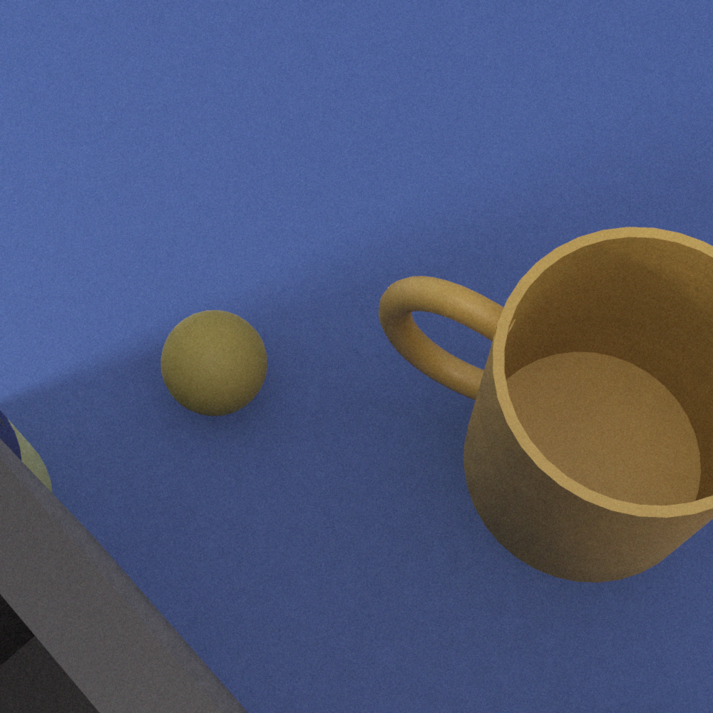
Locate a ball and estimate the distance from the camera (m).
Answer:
(214,363), 0.383 m

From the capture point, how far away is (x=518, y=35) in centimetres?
46.4

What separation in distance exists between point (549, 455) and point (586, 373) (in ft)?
0.104

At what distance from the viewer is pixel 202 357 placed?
38.3cm

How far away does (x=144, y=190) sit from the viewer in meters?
0.441

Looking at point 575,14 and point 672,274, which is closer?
point 672,274

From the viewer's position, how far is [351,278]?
16.91 inches

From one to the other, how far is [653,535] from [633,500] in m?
0.071

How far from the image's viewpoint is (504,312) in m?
0.325

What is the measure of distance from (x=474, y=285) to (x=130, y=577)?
0.152 meters

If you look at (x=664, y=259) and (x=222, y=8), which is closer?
(x=664, y=259)

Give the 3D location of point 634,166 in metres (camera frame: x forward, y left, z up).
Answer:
(0.445, -0.100, 0.068)

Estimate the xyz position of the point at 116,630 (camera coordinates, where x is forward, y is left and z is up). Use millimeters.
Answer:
(171, 33, -38)

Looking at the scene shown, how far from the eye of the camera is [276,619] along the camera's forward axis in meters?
0.389

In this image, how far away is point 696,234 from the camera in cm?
43.5

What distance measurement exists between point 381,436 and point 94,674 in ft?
0.805

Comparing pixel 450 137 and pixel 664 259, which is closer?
pixel 664 259

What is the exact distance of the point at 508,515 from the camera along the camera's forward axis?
366 millimetres
